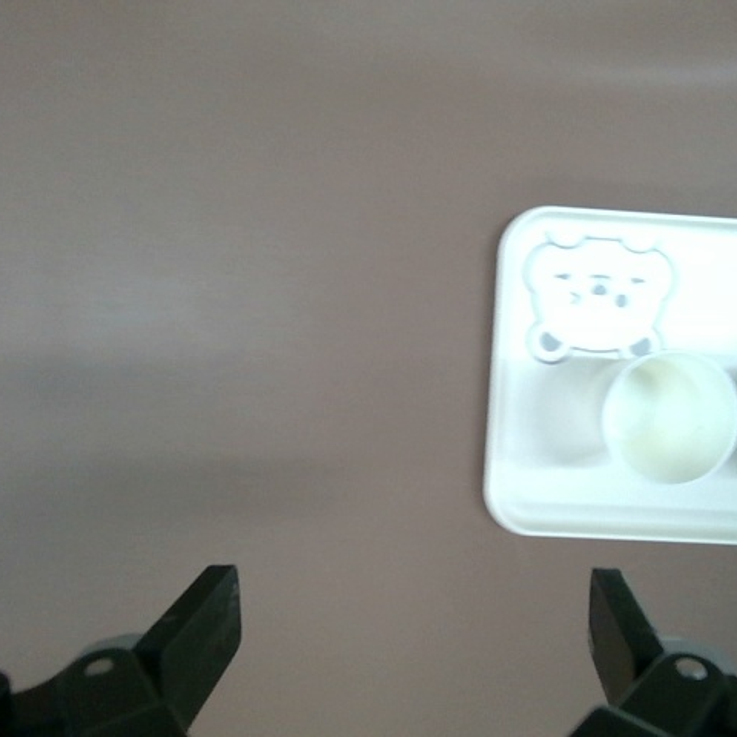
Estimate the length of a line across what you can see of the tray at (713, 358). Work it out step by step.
Physical size ≈ 22.1 cm
Edge pixels: (704, 540), (721, 220)
Size in the image = sqrt((721 - 704)^2 + (540 - 220)^2) = 320 px
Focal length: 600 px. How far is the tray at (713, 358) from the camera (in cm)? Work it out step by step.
Distance from the camera = focal length * physical size / size in the image = 600 * 22.1 / 320 = 41.4 cm
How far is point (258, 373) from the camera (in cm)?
40.6
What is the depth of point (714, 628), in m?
0.42
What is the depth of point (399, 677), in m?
0.42
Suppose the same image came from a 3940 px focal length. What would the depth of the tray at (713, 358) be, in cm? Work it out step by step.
Distance from the camera = focal length * physical size / size in the image = 3940 * 22.1 / 320 = 272.1 cm
